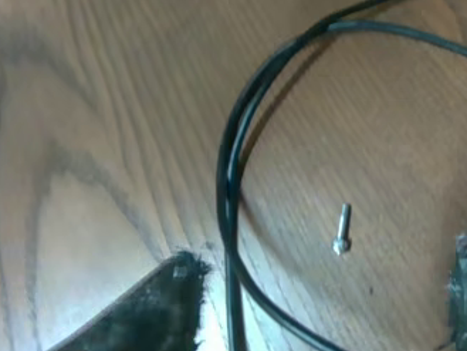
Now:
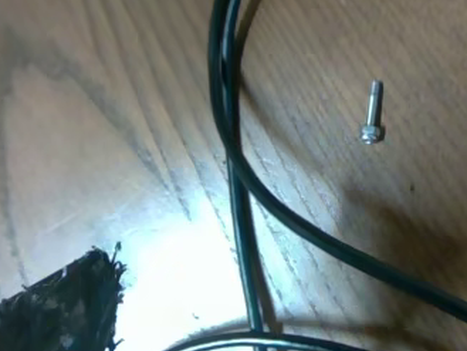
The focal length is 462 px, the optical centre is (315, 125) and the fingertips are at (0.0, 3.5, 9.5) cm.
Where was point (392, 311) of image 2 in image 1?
out of view
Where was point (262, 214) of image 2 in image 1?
[251, 307]
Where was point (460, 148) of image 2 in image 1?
[408, 260]
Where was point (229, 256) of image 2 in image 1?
[221, 343]
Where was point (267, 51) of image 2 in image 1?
[262, 175]
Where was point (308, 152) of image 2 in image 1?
[290, 258]
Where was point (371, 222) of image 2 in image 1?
[337, 317]
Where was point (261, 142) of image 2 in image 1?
[254, 248]
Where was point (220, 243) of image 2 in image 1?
[214, 332]
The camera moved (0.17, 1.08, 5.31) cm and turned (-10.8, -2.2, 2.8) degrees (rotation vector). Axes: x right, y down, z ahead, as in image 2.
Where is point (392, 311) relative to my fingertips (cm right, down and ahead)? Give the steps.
In image 1: out of view, so can't triangulate
Depth by eye: about 15.9 cm
Right of the camera = (x - centre x) * depth / focal length = (392 - 315) * 15.9 / 462 = 2.6 cm
Down from the camera = (y - centre y) * depth / focal length = (311 - 125) * 15.9 / 462 = 6.4 cm
Offset = (right, down, depth) - fingertips = (2.6, 6.4, 15.9) - (0.0, 3.5, 9.5) = (2.6, 2.9, 6.4) cm
Between the fingers? no
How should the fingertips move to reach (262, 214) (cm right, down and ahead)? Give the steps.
In image 1: (251, 307)
Lens distortion: small
With the camera's turn undone = (251, 307) rotated by (10.8, 2.2, -2.8) degrees = (278, 214)
Shift in x = 278 - 262 = 16 px
Pixels from centre = 278 - 315 = -37 px
Depth = (focal length * move right - pixels from centre * move ahead) / shift = (462 * 0.17 - (-37) * 5.31) / 16 = (78.54 - (-196.47)) / 16 = 275.01 / 16 = 17.2 cm
Right of the camera = (x - centre x) * depth / focal length = (262 - 315) * 17.2 / 462 = -2.0 cm
Down from the camera = (y - centre y) * depth / focal length = (214 - 125) * 17.2 / 462 = 3.3 cm
Offset = (right, down, depth) - fingertips = (-2.0, 3.3, 17.2) - (0.0, 3.5, 9.5) = (-2.0, -0.2, 7.7) cm
Between the fingers? no
